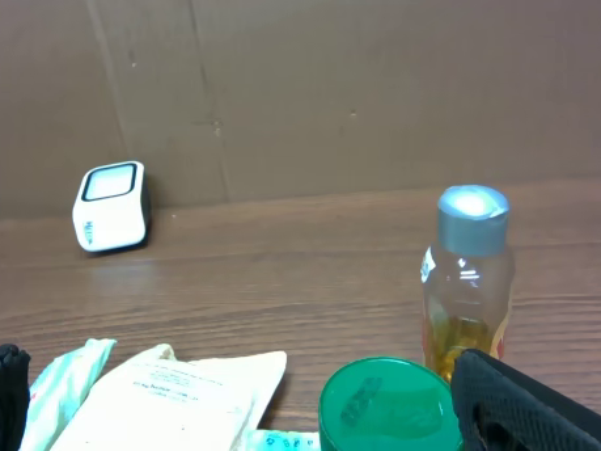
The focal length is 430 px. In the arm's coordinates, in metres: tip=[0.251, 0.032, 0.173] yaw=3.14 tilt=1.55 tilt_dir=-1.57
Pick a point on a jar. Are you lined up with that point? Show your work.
Jar: pixel (386, 405)
Spot straight below the gripper: below the picture
Offset right in the picture ~ 0.049 m
Offset up in the picture ~ 0.065 m
Picture right, in the arm's axes = (cos(yaw), sin(yaw)) = (cos(3.14), sin(3.14)) = (-1.000, 0.002)
Picture up, in the arm's axes = (-sin(yaw), cos(yaw)) = (-0.002, -1.000)
Move = offset right * picture right + offset up * picture up = 0.049 * (-1.000, 0.002) + 0.065 * (-0.002, -1.000) = (-0.049, -0.065) m
Goal = tip + move = (0.251, 0.032) + (-0.049, -0.065) = (0.202, -0.033) m
Distance to move = sqrt((-0.049)**2 + (-0.065)**2) = 0.081 m
Lined up (within 0.02 m)? 0.081 >= 0.02, so no
